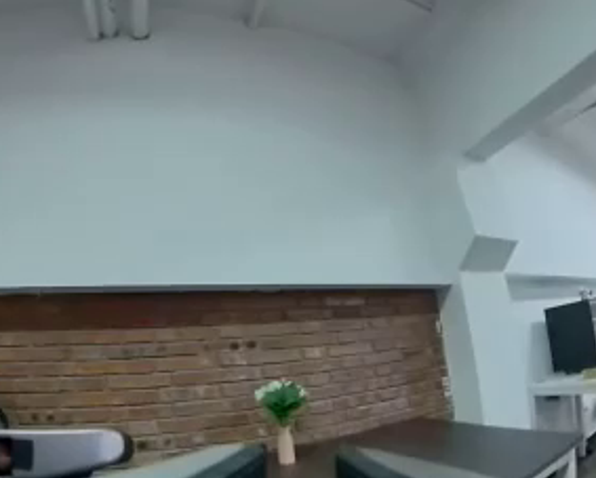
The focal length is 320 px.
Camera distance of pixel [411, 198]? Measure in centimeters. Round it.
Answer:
172 centimeters
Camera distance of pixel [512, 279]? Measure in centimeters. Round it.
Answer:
187 centimeters
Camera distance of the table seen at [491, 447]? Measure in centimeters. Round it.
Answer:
78 centimeters
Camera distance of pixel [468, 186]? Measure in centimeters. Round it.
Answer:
162 centimeters
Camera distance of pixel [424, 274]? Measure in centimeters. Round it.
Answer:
155 centimeters
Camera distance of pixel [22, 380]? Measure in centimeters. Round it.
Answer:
89 centimeters
